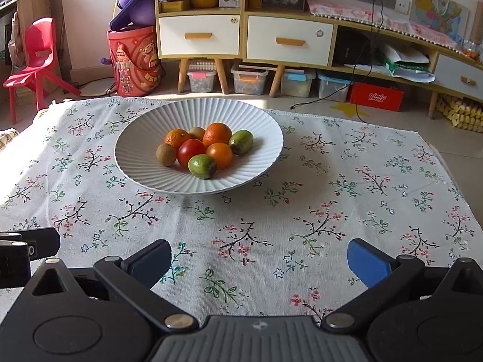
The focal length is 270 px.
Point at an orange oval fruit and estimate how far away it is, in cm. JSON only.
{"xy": [217, 132], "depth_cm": 33.0}
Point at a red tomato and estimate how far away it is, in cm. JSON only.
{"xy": [192, 147], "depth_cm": 31.1}
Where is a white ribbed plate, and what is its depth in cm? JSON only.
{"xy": [137, 142], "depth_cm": 32.8}
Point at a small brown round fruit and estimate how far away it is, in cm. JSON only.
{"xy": [166, 154], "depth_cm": 31.0}
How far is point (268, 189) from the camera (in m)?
0.323
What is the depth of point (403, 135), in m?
0.456
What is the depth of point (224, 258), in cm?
24.4
